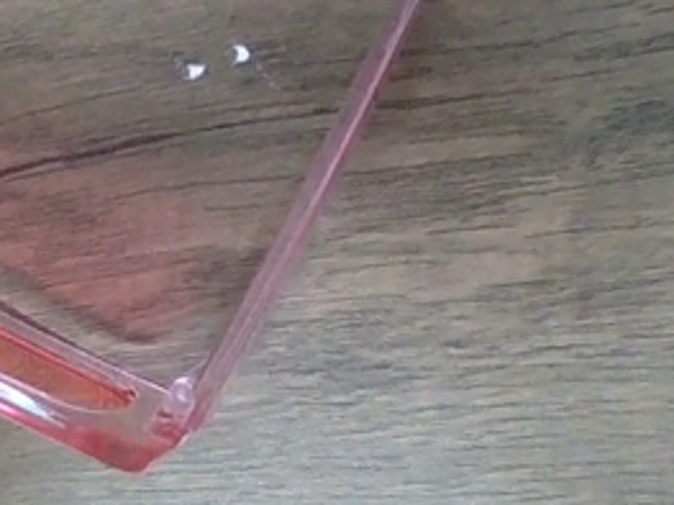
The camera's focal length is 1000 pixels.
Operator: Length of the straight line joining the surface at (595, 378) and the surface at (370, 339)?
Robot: about 3.4 cm
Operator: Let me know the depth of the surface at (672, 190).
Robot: about 15.1 cm
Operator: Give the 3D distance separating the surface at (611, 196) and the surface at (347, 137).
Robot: about 3.9 cm
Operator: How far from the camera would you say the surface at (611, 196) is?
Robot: about 15.2 cm
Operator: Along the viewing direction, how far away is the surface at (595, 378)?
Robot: about 15.6 cm
